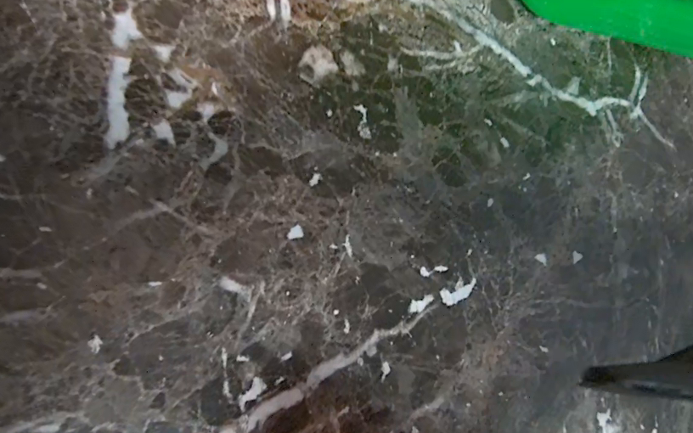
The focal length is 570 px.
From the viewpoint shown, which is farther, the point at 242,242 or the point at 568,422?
the point at 568,422

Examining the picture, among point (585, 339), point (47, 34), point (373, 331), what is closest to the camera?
point (47, 34)

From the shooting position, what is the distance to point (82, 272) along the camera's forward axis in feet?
0.525

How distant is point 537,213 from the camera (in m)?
0.273

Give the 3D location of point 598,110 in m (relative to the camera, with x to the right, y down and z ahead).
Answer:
(0.137, -0.053, 0.312)

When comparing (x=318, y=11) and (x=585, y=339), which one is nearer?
(x=318, y=11)

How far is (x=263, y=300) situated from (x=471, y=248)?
10.0cm

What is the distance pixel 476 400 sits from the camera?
23.6 centimetres

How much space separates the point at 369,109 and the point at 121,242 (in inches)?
4.08

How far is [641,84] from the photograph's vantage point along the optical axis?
0.341 m

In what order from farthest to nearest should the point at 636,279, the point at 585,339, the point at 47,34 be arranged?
the point at 636,279
the point at 585,339
the point at 47,34

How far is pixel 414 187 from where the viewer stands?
23.2 centimetres

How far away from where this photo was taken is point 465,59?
0.848ft

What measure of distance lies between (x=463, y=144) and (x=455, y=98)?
0.019 m

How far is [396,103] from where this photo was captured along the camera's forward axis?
0.232 m

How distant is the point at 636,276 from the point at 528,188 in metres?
0.098

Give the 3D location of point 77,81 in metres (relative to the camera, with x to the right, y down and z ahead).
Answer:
(-0.075, -0.035, 0.167)

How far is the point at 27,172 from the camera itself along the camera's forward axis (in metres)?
0.157

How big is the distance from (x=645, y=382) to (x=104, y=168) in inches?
5.96

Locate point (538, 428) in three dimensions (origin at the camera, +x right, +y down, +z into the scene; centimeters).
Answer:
(8.9, 9.2, 25.5)

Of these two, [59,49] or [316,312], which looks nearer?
[59,49]

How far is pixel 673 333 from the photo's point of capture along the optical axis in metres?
0.330
